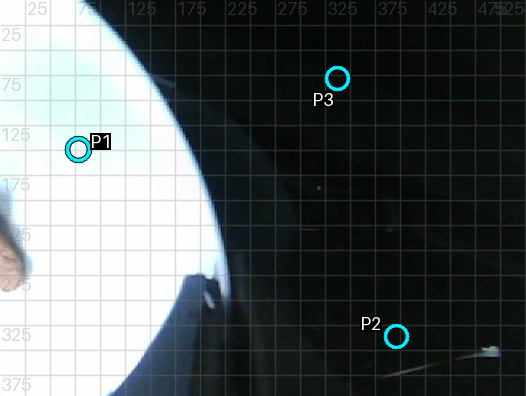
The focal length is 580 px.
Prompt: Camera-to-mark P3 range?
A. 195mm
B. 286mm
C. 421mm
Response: A

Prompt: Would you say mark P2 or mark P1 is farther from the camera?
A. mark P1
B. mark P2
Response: B

